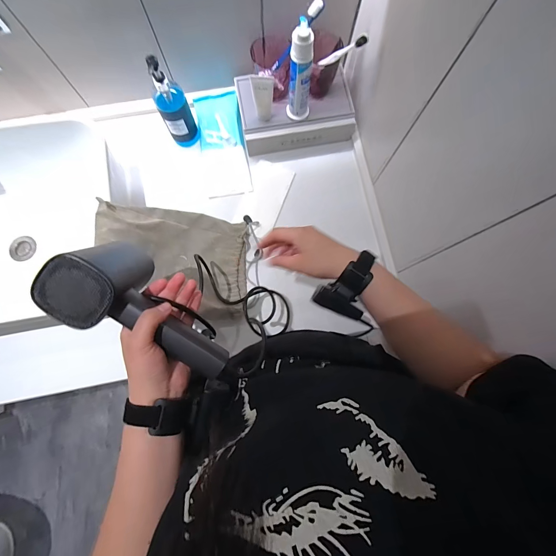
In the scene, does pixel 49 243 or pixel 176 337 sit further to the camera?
pixel 49 243

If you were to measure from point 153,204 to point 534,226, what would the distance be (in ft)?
2.212

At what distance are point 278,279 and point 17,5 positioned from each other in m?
0.633

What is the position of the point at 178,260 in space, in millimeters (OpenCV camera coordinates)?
(-202, -36, 611)

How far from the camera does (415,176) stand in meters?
0.480

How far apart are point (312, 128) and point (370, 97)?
13.0cm

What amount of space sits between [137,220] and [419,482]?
0.556 m

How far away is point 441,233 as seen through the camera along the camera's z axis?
46.1 cm

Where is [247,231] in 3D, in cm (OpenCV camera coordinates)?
(-6.8, -10.4, 66.6)

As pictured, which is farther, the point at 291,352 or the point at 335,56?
the point at 335,56

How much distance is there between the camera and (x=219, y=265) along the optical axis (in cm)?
64.0

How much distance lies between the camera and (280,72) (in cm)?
61.0

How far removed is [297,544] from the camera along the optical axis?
0.578 ft

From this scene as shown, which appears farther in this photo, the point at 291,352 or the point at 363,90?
the point at 363,90

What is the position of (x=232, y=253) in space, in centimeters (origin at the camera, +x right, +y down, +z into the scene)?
(-9.6, -5.2, 63.9)

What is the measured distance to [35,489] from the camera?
1338 mm

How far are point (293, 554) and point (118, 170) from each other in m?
0.742

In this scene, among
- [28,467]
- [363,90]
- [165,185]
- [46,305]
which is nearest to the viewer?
[46,305]

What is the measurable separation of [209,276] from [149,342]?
30.0 cm

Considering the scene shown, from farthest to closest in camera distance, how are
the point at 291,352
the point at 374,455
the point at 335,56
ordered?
the point at 335,56 > the point at 291,352 > the point at 374,455

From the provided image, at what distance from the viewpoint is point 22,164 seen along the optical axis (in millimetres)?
653

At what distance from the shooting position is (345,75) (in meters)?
0.681

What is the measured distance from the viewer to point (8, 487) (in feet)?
4.412
